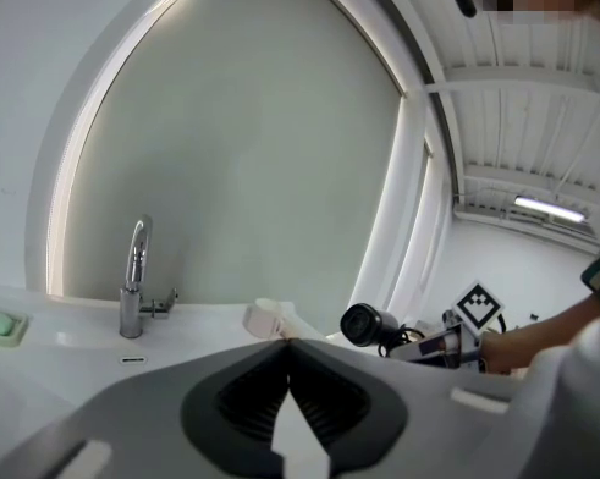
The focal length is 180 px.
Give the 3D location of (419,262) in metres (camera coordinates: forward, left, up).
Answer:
(1.963, -1.392, -0.243)

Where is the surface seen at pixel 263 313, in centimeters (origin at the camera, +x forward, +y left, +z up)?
(46.3, 9.6, -19.9)

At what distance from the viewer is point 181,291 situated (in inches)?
19.59

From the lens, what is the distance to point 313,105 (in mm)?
715

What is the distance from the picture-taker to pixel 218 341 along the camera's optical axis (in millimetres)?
379

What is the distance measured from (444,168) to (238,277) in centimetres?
260.9

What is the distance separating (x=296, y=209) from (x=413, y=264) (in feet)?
6.01

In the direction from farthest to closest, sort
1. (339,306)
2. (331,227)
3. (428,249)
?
(428,249), (339,306), (331,227)

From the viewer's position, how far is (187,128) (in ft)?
1.41

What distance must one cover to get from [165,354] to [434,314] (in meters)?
3.54

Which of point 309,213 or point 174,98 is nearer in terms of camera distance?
point 174,98

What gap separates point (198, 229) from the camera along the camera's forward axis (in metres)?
0.51

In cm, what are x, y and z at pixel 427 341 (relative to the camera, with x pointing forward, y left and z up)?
(22.7, -19.3, -14.7)

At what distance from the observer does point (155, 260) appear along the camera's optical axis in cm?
43.4

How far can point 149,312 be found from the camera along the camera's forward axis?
0.916ft

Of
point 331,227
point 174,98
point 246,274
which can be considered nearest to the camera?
point 174,98

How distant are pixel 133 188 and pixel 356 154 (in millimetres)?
1024

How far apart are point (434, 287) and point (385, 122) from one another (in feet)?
8.99

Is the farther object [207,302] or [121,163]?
[207,302]

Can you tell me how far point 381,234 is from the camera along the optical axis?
1262 millimetres

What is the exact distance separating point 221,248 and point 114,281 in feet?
1.13

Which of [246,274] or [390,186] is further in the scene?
[390,186]

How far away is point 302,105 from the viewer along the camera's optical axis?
67.8cm
